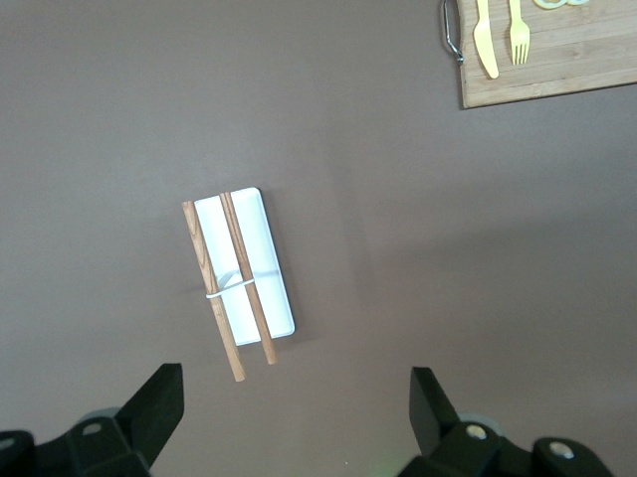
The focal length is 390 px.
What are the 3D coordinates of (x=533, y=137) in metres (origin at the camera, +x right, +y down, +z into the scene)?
(0.314, -0.156, 0.566)

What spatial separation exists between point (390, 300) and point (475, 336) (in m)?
0.151

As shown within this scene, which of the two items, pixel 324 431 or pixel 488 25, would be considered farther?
pixel 324 431

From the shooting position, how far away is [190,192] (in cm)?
58.8

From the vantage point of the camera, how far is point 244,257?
499mm

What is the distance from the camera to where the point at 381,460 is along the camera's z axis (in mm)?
660

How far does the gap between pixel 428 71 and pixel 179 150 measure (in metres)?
0.384

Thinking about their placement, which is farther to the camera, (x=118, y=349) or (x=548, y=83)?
(x=118, y=349)

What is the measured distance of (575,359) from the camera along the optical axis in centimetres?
62.3

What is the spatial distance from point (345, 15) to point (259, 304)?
42.2 cm

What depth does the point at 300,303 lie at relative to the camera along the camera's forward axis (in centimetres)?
61.5

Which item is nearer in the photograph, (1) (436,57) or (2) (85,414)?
(1) (436,57)

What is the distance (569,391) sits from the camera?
632 mm

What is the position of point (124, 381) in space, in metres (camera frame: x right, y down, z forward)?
(-0.330, 0.233, 0.643)

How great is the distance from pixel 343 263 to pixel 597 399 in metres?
0.481

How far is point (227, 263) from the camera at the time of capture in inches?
23.63

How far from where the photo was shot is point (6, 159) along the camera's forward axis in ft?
1.915

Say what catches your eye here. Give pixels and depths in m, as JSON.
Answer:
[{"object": "white tray", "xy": [261, 258], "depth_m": 0.595}]
